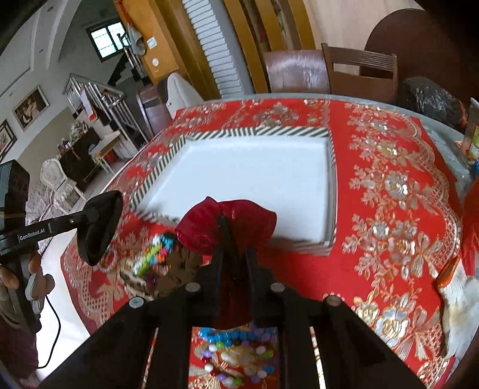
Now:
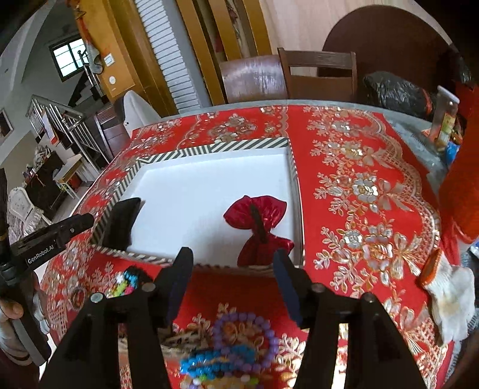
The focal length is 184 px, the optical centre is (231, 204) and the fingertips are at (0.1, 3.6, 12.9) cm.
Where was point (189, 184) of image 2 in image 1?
[232, 162]
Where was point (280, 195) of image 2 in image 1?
[318, 180]
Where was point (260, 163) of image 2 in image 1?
[301, 149]
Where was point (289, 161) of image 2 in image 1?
[328, 151]
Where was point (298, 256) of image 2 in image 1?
[328, 237]
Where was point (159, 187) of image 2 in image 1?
[202, 162]
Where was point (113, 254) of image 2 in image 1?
[150, 219]
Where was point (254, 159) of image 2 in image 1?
[296, 145]
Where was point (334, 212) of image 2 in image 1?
[365, 203]
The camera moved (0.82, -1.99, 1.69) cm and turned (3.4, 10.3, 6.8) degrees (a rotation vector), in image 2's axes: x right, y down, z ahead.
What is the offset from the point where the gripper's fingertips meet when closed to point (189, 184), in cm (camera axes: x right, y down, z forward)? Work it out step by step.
In image 1: (232, 162)
Lens distortion: small
With the camera's turn undone = (232, 162) rotated by (-3.4, -10.3, -6.8) degrees = (194, 175)
Shift in y = 175 − 184 = -9 px, too small to triangulate
Estimated depth ≈ 32.4 cm
Right of the camera = (x − centre x) × depth ÷ focal length = (189 − 231) × 32.4 ÷ 184 = -7.4 cm
Down from the camera = (y − centre y) × depth ÷ focal length = (184 − 204) × 32.4 ÷ 184 = -3.5 cm
Offset = (right, down, depth) − fingertips = (-7.4, -3.5, 32.4) − (0.1, 3.6, 12.9) = (-7.5, -7.1, 19.5) cm
If I closed now, would that point be between the fingertips? no
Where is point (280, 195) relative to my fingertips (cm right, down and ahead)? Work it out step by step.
In image 1: (318, 180)
Lens distortion: too large to triangulate
Estimated depth ≈ 26.0 cm
Right of the camera ≈ 7.2 cm
Down from the camera ≈ -1.3 cm
Offset = (right, down, depth) − fingertips = (7.2, -1.3, 26.0) − (0.1, 3.6, 12.9) = (7.1, -4.9, 13.1) cm
If I closed now, would that point be between the fingertips? no
